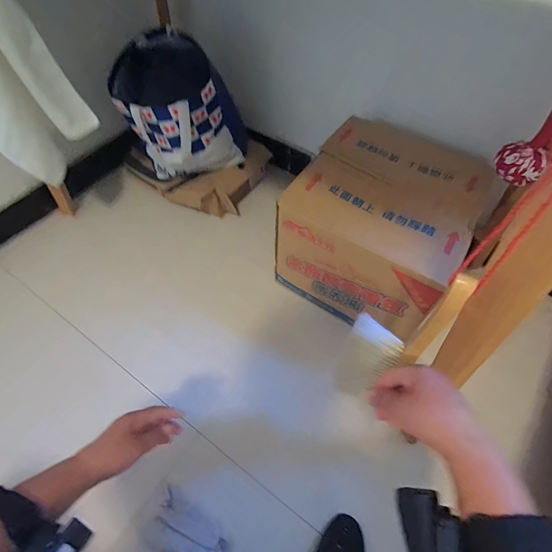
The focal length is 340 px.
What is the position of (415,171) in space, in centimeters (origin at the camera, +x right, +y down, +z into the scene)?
(30.0, -22.5, 72.4)

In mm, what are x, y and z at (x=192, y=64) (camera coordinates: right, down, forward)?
(-176, -447, 709)

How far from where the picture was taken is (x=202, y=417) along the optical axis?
0.722 meters

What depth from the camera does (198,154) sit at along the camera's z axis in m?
0.881

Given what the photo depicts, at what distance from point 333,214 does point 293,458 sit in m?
0.526

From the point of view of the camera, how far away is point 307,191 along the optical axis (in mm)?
685

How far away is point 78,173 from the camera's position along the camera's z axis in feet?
3.326

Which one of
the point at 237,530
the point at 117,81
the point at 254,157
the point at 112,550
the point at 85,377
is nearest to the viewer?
the point at 112,550

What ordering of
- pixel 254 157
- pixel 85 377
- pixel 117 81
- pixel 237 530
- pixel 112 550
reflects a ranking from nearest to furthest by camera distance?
pixel 112 550 → pixel 237 530 → pixel 117 81 → pixel 254 157 → pixel 85 377

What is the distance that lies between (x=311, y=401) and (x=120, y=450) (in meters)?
0.442

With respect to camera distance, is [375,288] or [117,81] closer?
[375,288]

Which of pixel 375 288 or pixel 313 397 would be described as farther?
pixel 313 397

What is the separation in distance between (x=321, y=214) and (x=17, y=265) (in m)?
0.949

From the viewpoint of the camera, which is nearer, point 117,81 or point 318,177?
point 318,177

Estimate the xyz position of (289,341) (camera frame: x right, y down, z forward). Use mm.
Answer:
(31, 153, 782)

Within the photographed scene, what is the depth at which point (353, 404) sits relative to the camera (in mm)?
746

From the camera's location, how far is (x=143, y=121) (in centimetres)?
77.7

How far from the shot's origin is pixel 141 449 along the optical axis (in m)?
0.435

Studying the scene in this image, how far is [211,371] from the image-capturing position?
75.5cm

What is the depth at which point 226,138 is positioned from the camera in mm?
916

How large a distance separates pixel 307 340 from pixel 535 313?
65.3 cm

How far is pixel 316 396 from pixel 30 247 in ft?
3.174

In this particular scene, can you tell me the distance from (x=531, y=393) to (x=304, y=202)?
2.546ft
